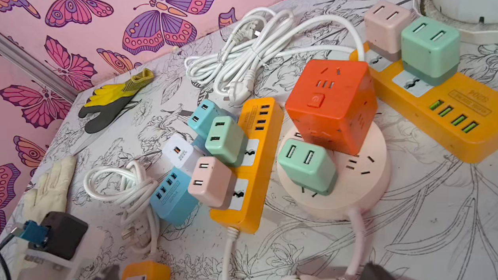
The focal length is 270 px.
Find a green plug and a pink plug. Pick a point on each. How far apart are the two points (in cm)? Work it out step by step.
Green plug: pixel (225, 140), depth ≈ 29.2 cm
Pink plug: pixel (210, 181), depth ≈ 27.3 cm
Difference across the image ≈ 4.2 cm
Depth difference = 29.2 − 27.3 = 1.9 cm
Distance = √(difference across the image² + depth difference²) = √(4.2² + 1.9²) = 4.6 cm
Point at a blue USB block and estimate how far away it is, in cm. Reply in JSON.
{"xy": [174, 200], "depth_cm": 34.4}
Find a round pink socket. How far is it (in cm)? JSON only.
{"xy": [360, 181], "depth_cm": 23.8}
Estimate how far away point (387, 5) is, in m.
0.267
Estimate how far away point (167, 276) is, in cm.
32.0
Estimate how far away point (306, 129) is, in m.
0.261
